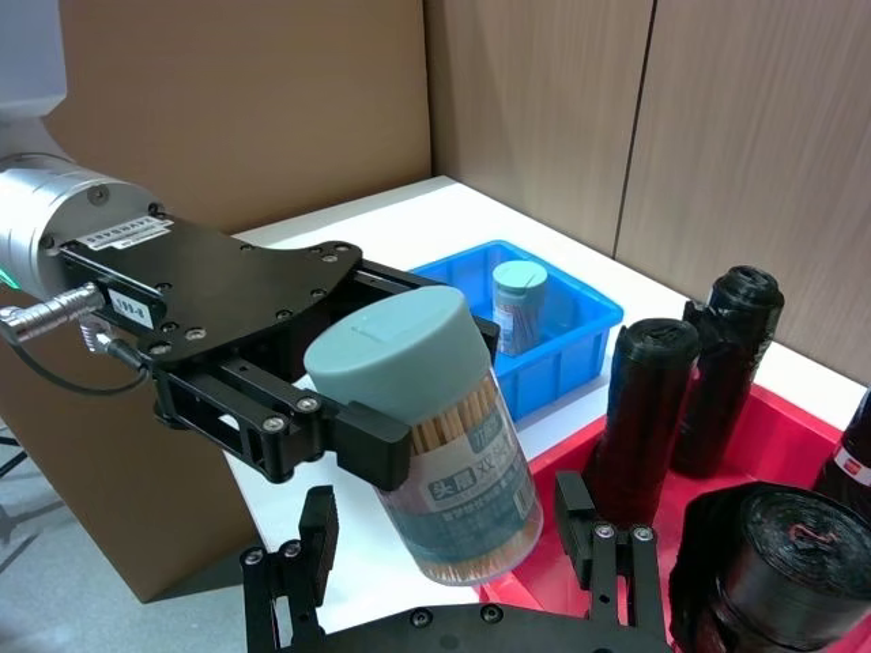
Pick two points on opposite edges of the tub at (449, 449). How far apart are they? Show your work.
True size ≈ 9.0 cm
Opposite edges: (370, 304), (504, 571)
Apparent size = √((504 − 370)² + (571 − 304)²) = 299 px
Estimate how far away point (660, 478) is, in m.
0.32
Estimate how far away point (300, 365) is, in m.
0.18
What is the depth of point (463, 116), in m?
0.81
